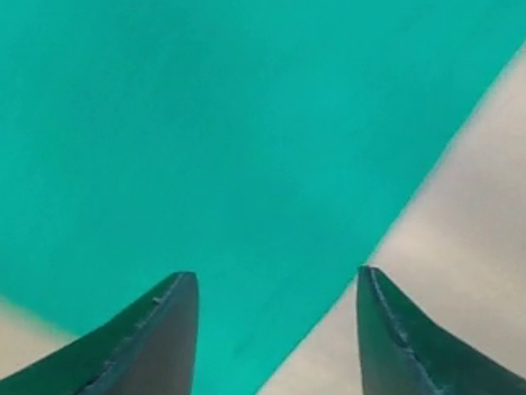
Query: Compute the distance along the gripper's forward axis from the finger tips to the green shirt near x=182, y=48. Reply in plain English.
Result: Roughly 11.9 cm ahead of the tips.
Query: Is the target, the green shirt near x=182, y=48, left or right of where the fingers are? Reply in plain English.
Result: Confirmed: left.
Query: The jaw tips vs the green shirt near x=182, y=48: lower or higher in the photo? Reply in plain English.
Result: The jaw tips are lower in the photo.
